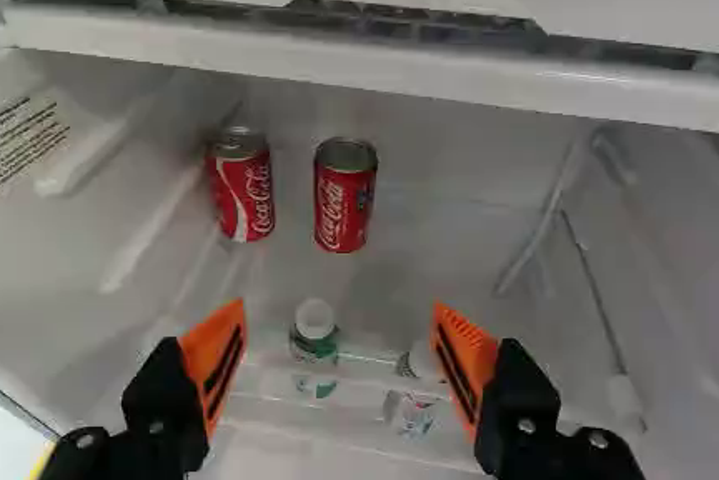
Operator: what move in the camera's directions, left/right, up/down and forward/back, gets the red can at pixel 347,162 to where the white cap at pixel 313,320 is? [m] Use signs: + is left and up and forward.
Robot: (+0.032, -0.148, +0.041)
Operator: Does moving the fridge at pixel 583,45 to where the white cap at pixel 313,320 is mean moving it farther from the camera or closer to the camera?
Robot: farther
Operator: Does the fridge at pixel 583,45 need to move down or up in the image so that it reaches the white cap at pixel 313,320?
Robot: down
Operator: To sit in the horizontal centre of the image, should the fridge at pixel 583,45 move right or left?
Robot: left
